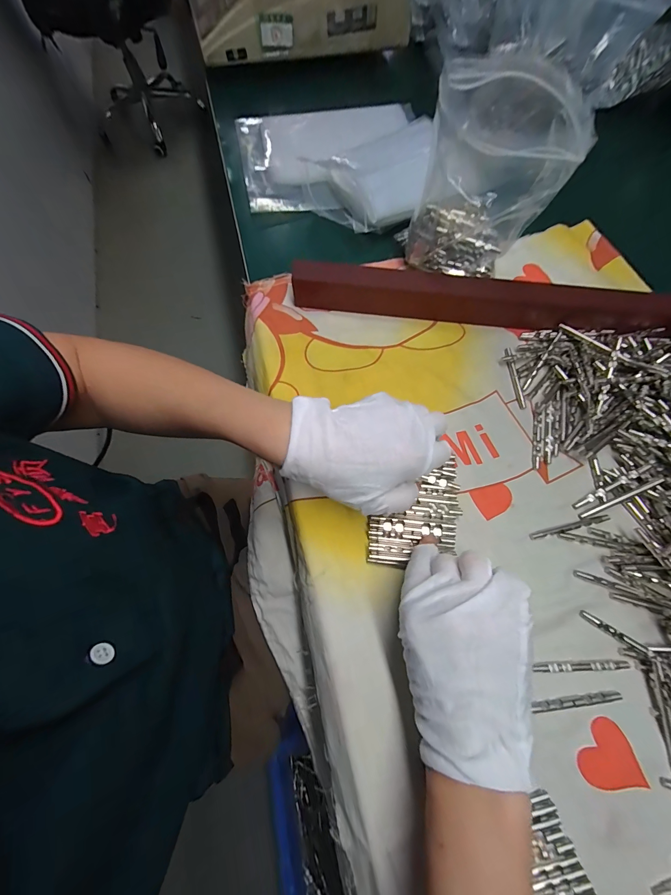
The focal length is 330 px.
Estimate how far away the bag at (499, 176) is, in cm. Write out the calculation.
Endpoints: (528, 48), (481, 276)
Physical size ≈ 21.5 cm
Size in pixels = √((528 - 481)² + (276 - 48)²) = 233 px
Depth = focal length · physical size / size in pixels = 330 · 21.5 / 233 = 30.5 cm
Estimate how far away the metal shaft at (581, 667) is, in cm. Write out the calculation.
Endpoints: (532, 668), (630, 664)
Physical size ≈ 7.0 cm
Size in pixels = √((630 - 532)² + (668 - 664)²) = 98 px
Depth = focal length · physical size / size in pixels = 330 · 7.0 / 98 = 23.6 cm
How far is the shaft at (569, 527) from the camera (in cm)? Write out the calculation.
Endpoints: (529, 538), (608, 516)
Physical size ≈ 6.7 cm
Size in pixels = √((608 - 529)² + (538 - 516)²) = 82 px
Depth = focal length · physical size / size in pixels = 330 · 6.7 / 82 = 27.0 cm
